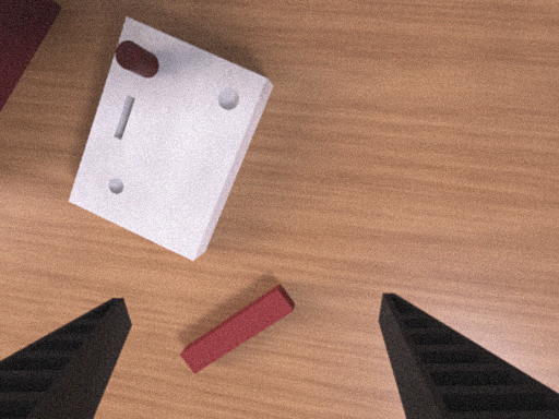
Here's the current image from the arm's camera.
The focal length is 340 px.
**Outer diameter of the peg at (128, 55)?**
~1.4 cm

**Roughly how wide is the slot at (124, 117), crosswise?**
~0.5 cm

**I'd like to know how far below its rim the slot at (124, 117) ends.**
~0.7 cm

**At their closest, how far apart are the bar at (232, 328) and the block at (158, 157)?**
~4.6 cm

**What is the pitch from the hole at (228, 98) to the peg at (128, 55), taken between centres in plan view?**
~5.0 cm

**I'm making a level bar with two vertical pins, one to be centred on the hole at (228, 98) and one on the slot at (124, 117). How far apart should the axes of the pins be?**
~6.3 cm

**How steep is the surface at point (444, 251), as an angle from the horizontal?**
~0°

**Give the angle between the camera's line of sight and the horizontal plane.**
~79°

